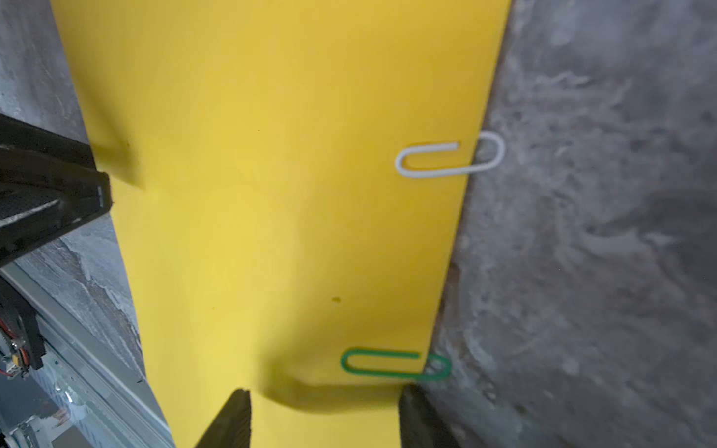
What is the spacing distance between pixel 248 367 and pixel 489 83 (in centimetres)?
11.9

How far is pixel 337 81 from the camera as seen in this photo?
74 millimetres

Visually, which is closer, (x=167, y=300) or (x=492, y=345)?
(x=492, y=345)

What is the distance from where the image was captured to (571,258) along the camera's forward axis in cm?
6.9

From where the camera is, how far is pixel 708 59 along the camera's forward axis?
0.053 metres

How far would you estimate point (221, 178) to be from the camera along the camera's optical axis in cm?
9.7

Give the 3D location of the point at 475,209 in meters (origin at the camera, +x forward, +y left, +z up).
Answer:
(0.073, -0.025, 0.003)

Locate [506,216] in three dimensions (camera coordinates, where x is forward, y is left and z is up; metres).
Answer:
(0.071, -0.030, 0.001)

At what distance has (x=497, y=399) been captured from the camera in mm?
86

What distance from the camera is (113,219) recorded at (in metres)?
0.140

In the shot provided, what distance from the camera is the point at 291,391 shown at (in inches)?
4.65

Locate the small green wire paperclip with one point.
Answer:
[395,365]

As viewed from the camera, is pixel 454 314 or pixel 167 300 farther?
pixel 167 300

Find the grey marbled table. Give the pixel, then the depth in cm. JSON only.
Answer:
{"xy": [642, 236], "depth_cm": 6.3}

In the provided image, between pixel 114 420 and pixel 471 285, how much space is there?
0.985 feet

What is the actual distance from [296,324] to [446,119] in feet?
0.243

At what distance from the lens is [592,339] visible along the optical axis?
7.2 cm

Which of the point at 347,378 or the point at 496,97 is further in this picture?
the point at 347,378

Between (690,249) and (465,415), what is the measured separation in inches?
2.38
